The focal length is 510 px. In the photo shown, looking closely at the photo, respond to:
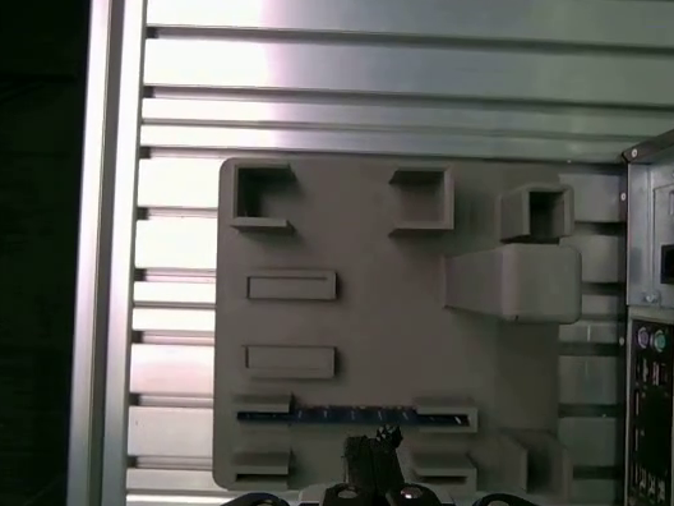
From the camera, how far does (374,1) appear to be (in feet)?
1.094

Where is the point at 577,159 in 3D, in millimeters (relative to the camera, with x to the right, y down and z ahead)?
(159, -62, 331)

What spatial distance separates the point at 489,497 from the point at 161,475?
10.52 inches

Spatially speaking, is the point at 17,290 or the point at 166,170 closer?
the point at 166,170

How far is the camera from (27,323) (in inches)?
43.21

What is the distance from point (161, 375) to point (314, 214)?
0.465 feet

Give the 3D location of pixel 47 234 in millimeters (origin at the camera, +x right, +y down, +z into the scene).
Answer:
(-633, -40, 1101)

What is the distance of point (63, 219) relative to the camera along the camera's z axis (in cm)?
110.2

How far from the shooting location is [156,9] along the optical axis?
332 millimetres

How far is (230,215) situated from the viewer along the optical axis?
0.925 feet

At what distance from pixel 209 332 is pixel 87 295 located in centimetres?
8.2

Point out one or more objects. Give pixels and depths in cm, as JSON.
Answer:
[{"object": "grey plastic tray", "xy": [354, 240], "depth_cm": 32.0}]

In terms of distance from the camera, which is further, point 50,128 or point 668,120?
point 50,128

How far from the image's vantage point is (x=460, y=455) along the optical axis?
1.023 feet

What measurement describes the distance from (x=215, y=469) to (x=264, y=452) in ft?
0.109

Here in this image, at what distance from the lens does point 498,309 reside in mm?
191

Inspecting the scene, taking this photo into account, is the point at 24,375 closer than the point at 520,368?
No

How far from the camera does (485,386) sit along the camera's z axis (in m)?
0.318
